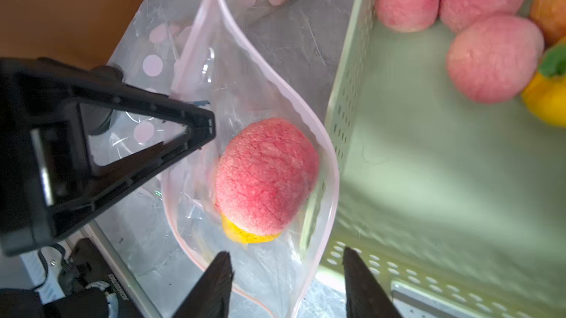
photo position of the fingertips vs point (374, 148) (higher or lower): lower
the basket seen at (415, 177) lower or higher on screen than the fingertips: higher
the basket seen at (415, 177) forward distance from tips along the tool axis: 13 cm
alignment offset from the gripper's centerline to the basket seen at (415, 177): right by 12 cm / down by 6 cm
